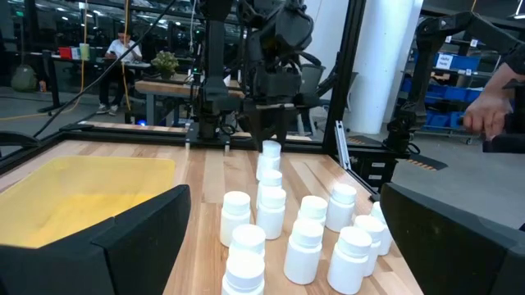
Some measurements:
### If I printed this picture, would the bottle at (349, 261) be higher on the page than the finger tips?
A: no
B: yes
A

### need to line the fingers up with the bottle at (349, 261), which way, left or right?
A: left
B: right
B

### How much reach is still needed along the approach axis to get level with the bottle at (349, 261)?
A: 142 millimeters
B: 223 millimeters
A

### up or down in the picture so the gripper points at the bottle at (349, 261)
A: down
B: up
A

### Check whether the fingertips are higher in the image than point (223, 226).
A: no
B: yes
B

